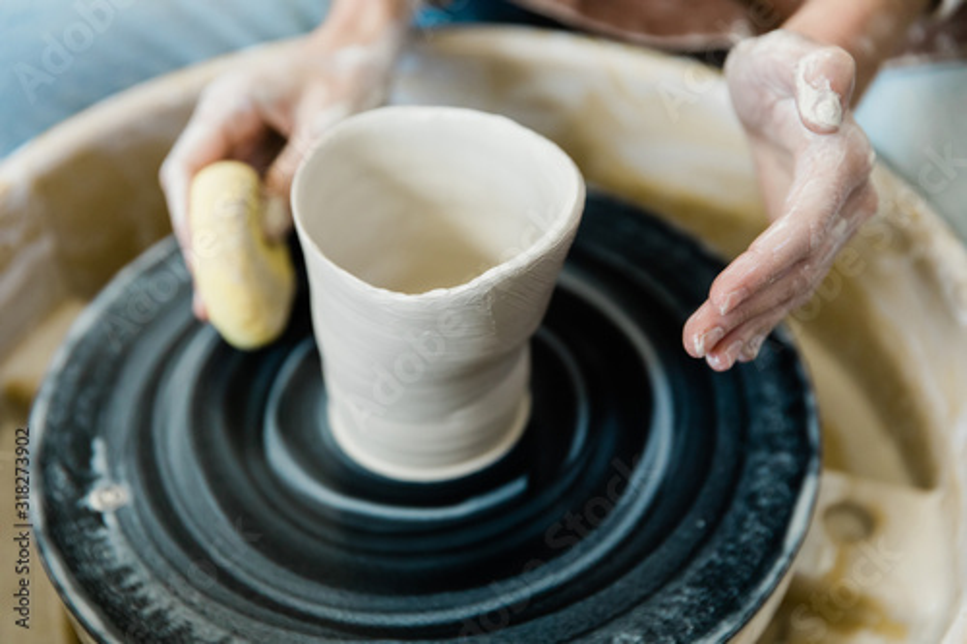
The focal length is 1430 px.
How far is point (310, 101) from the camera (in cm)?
60.3
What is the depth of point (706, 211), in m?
0.69
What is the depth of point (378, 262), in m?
0.53
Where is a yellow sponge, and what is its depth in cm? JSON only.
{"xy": [238, 258], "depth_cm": 52.5}
